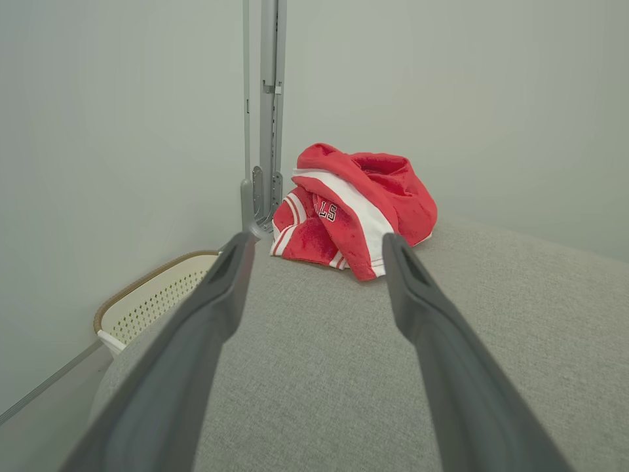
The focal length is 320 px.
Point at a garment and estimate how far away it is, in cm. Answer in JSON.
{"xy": [358, 198], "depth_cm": 37.7}
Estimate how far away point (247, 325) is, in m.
0.29
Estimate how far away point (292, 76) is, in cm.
87.2
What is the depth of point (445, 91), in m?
0.71
